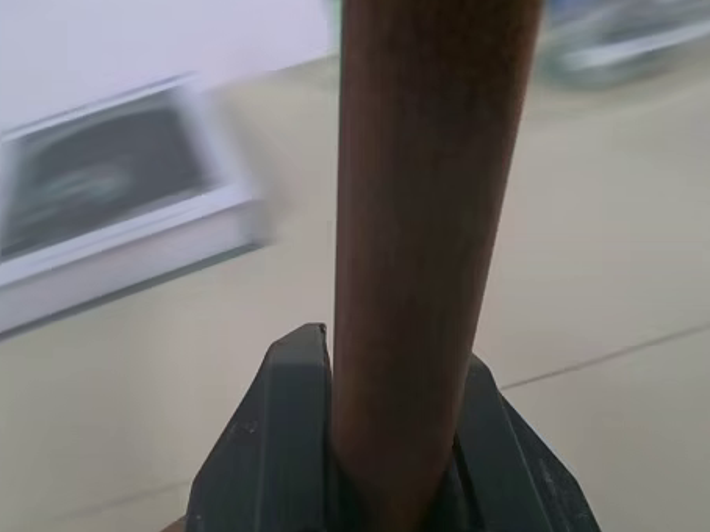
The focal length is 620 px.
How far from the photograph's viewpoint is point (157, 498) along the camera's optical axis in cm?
22.0

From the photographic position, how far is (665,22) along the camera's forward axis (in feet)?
1.36

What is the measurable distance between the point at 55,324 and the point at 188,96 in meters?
0.21

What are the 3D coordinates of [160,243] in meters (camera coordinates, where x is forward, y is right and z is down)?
(0.321, -0.103, -0.012)

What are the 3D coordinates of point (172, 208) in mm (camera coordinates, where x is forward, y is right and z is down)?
(330, -99, -31)

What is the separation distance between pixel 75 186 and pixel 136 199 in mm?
53

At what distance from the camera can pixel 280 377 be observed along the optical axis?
0.233 feet

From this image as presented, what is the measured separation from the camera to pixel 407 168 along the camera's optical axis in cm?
5.0

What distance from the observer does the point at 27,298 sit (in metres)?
0.30

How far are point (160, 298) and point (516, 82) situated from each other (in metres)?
0.29

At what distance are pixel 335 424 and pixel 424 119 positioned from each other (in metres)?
0.03

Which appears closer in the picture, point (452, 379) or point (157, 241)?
point (452, 379)

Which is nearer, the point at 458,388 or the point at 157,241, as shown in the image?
the point at 458,388

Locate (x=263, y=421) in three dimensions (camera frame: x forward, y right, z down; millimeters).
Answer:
(64, -10, 17)

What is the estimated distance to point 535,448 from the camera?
0.07 meters

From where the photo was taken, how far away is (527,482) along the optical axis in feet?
0.20

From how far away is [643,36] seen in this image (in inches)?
16.19

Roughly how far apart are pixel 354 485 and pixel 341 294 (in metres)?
0.02

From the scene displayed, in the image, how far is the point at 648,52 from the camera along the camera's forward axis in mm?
410

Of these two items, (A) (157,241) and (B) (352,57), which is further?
(A) (157,241)

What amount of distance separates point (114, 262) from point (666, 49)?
0.37 metres
